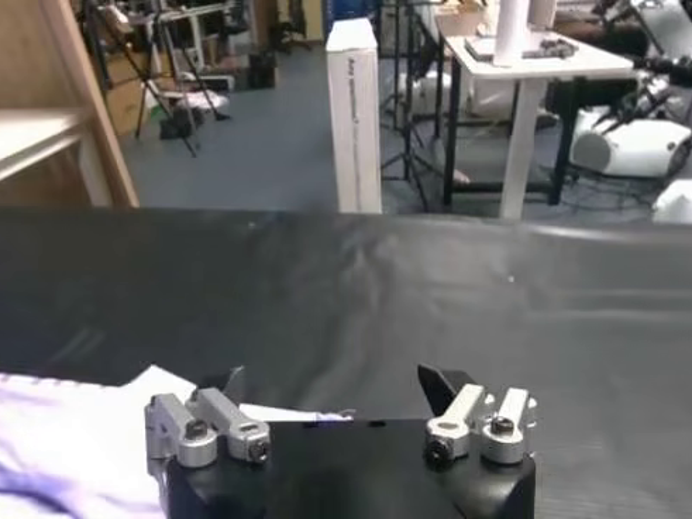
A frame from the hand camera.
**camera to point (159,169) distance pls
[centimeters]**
304.4 cm

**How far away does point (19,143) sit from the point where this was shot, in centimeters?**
96.7 cm

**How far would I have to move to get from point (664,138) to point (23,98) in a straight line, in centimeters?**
273.7 cm

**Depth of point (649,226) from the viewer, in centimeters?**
49.6 cm

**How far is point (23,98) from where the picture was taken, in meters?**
1.405 m

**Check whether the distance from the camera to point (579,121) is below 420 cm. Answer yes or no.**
yes

